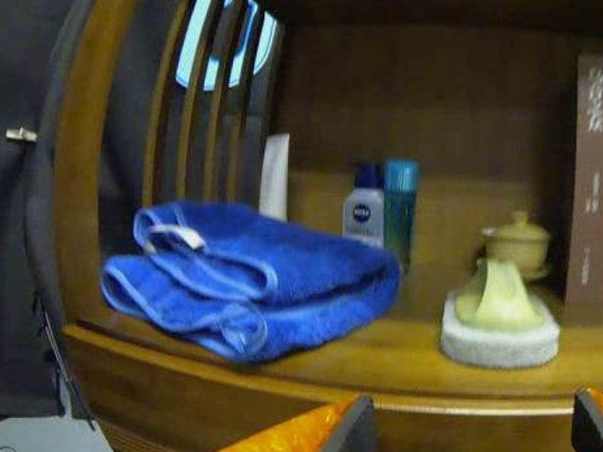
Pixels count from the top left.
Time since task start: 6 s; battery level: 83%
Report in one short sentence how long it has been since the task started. It has been 6 seconds since the task started.
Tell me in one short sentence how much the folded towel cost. I can't tell the towel's price from a photo.
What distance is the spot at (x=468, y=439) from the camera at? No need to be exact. approx. 177 millimetres
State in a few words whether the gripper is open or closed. The gripper is open.
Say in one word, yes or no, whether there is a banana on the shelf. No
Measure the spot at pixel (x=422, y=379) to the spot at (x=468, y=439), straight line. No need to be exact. approx. 46 millimetres
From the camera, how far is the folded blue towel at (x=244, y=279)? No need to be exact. approx. 273 millimetres
